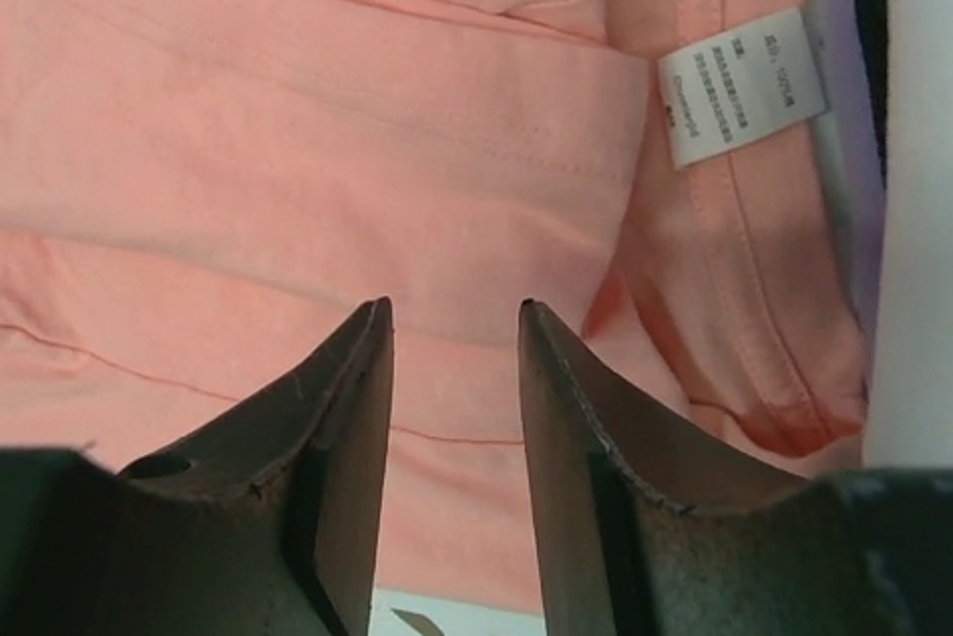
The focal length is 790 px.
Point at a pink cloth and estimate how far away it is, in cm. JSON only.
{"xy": [290, 51], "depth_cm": 19.6}
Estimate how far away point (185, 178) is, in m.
0.219
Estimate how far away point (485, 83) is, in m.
0.181
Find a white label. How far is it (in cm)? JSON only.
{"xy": [732, 89], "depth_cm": 17.5}
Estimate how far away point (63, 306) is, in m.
0.271
